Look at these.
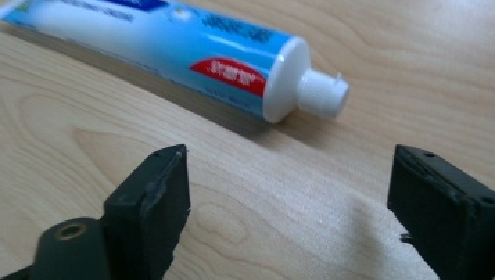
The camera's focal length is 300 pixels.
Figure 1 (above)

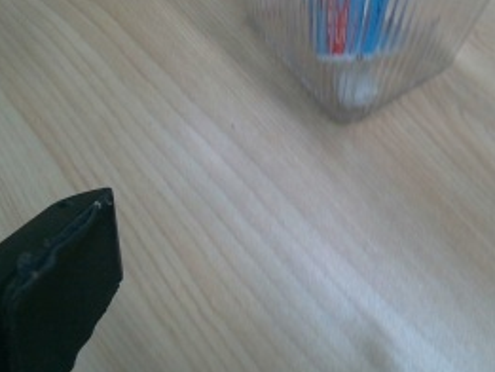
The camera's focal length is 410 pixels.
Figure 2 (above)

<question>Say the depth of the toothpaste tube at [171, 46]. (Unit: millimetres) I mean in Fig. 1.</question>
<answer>136 mm.</answer>
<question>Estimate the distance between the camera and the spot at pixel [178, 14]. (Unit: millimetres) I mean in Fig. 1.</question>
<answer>About 138 mm.</answer>
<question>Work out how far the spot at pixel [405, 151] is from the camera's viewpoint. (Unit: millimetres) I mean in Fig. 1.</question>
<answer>Its depth is about 88 mm.</answer>
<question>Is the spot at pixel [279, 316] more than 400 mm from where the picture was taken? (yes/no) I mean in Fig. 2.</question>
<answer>No</answer>
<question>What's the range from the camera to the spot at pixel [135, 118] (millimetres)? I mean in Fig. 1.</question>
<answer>Estimated at 156 mm.</answer>
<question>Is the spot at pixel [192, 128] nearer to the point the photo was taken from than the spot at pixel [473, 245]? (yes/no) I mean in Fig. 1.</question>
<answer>No</answer>
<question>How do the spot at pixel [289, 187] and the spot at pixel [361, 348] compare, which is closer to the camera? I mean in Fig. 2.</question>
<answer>The spot at pixel [361, 348], I think.</answer>
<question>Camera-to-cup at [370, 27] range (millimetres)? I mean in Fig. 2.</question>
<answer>Maybe 160 mm.</answer>
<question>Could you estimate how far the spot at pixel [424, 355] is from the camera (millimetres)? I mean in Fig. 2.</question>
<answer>I'd estimate 159 mm.</answer>
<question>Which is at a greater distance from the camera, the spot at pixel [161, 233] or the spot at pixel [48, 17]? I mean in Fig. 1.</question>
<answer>The spot at pixel [48, 17] is the farther one.</answer>
